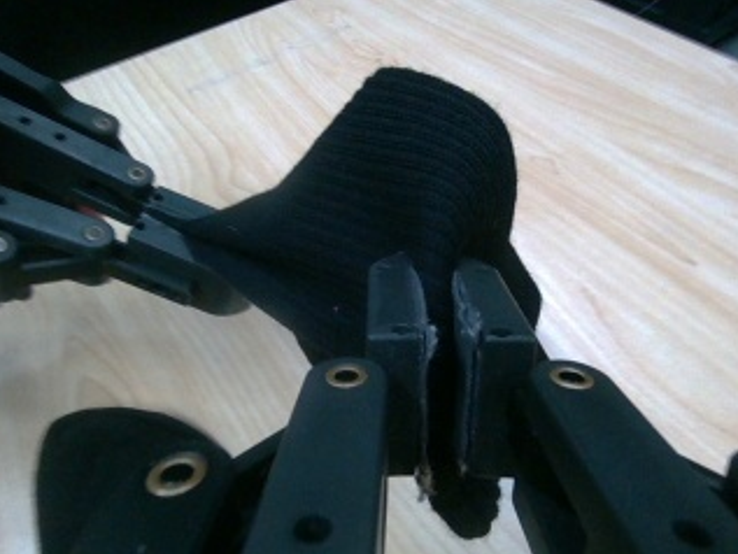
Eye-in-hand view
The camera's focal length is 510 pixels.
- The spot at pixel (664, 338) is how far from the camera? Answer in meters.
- Roughly 0.235 meters.
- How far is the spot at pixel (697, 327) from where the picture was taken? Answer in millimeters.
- The depth is 238 millimeters.
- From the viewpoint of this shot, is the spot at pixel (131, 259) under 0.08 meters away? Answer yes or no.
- no
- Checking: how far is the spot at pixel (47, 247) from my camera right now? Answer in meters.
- The depth is 0.146 meters.
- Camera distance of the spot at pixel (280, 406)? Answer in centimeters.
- 22.8 centimeters or so.
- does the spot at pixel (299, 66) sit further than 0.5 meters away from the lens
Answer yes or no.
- no
